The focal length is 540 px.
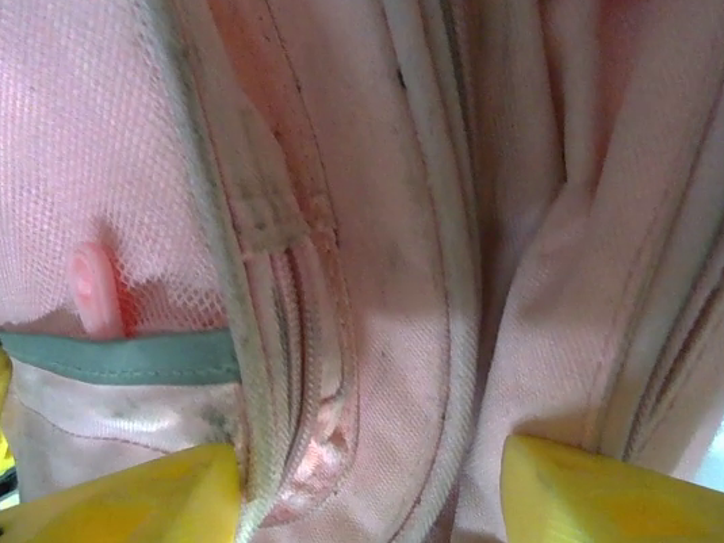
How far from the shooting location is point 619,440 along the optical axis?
8.4 centimetres

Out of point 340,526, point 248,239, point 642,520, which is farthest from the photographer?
point 340,526

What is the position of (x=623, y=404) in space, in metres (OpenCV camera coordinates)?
(0.040, 0.020, 0.082)

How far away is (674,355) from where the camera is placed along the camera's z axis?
0.265ft

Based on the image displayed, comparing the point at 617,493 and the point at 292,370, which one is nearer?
the point at 617,493

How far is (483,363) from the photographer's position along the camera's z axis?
103 millimetres

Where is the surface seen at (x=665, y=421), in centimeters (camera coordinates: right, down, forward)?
(4.9, 2.4, 8.7)

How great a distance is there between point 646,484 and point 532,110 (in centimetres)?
5.7

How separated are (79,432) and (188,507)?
0.08 metres

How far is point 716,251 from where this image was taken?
7.5cm

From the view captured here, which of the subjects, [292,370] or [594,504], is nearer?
[594,504]

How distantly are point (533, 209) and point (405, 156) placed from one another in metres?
0.02

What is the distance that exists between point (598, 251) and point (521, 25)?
0.120 feet

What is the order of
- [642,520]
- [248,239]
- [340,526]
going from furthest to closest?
[340,526], [248,239], [642,520]

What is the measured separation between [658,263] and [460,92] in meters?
0.04

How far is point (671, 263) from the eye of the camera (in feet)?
0.25

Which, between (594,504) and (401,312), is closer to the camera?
(594,504)

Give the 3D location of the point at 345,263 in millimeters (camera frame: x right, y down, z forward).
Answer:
(-3, -2, 101)

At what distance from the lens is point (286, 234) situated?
91 millimetres

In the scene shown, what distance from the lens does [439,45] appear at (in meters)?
0.08

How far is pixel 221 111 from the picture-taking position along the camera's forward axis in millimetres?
84

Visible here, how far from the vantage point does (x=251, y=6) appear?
0.09 metres
